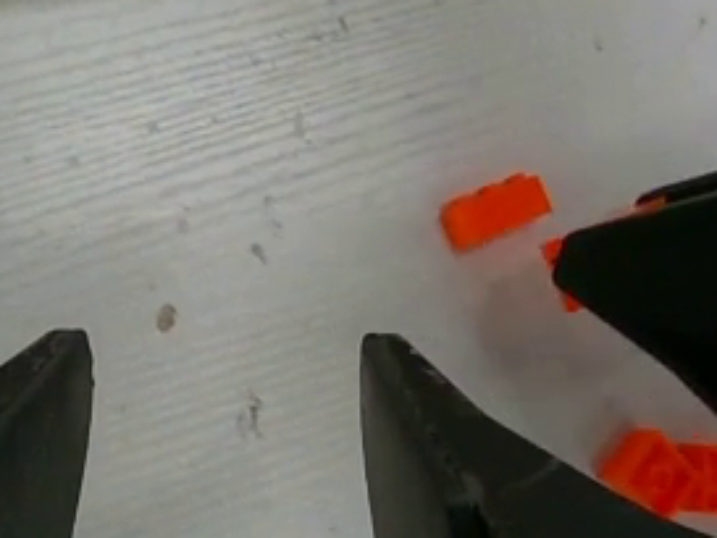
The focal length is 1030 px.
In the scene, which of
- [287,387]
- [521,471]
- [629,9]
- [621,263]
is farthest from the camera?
[629,9]

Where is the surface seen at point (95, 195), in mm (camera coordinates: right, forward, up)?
(-55, 210, 15)

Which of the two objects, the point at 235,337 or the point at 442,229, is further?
the point at 442,229

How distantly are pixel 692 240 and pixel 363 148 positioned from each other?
79 millimetres

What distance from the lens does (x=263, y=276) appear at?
0.221 m

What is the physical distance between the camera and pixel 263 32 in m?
0.229

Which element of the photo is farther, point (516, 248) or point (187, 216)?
point (516, 248)

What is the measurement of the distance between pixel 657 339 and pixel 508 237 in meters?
0.056

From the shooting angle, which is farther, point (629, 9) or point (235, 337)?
point (629, 9)

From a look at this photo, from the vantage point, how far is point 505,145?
0.809 ft

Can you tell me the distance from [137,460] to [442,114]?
105 millimetres

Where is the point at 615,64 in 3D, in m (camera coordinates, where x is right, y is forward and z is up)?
(0.064, 0.261, 0.051)

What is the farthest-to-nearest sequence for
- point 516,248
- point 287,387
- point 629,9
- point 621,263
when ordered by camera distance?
point 629,9, point 516,248, point 287,387, point 621,263

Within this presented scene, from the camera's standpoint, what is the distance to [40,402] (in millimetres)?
116

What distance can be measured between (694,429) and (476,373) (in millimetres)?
59

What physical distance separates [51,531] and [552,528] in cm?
6.9

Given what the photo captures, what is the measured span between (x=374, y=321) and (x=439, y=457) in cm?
13.2

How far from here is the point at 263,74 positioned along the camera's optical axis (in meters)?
0.227

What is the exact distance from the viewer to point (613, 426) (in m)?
0.246

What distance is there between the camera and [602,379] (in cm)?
24.7

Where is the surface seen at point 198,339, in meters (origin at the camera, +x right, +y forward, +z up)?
(-0.034, 0.214, -0.015)

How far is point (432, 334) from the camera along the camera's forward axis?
233 millimetres

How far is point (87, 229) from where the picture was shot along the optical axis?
0.209m
